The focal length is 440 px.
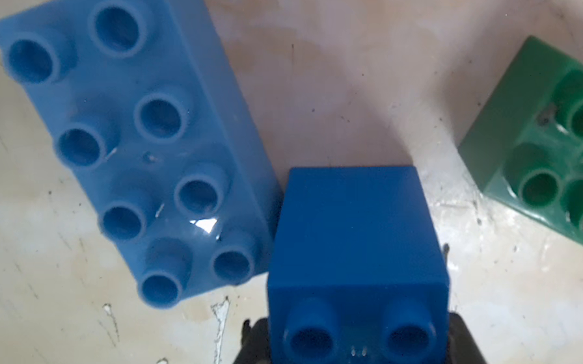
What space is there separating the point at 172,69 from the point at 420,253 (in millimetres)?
54

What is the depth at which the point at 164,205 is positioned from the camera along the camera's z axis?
0.296 ft

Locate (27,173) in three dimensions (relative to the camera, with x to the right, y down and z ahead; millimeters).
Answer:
(-60, -3, 112)

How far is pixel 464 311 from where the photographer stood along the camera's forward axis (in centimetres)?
12.4

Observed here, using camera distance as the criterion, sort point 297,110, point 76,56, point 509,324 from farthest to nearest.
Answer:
1. point 509,324
2. point 297,110
3. point 76,56

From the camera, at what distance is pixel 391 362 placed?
8.3 centimetres

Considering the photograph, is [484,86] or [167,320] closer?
[484,86]

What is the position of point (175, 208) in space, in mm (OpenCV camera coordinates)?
(-22, 4, 90)

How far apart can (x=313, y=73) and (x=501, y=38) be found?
1.66 inches

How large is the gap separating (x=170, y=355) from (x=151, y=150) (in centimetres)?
7.3

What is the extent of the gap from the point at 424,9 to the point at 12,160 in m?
0.098

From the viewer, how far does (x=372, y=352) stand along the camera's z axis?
8.3 centimetres

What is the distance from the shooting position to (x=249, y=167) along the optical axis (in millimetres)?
89

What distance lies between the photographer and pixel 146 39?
7.1 cm

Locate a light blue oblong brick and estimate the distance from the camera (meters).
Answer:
[135, 134], 0.083 meters

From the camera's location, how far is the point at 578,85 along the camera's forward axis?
0.076 metres

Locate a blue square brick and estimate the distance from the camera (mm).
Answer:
(356,236), 86 mm

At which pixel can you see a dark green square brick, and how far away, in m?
[573, 153], 0.082 m

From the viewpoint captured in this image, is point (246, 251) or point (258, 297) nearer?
point (246, 251)

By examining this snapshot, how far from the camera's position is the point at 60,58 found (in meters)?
0.073
